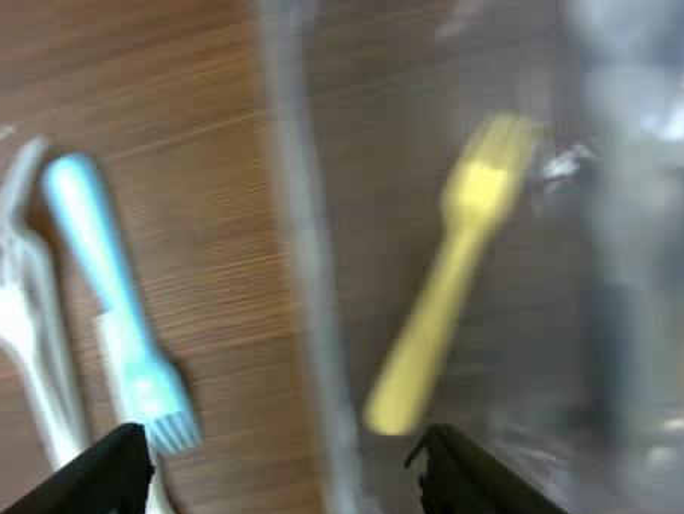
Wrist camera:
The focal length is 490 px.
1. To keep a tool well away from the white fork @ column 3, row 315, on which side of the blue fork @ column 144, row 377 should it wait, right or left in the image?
right
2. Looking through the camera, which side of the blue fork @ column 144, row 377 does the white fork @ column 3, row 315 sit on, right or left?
left
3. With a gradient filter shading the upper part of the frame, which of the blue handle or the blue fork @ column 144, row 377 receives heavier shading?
the blue handle
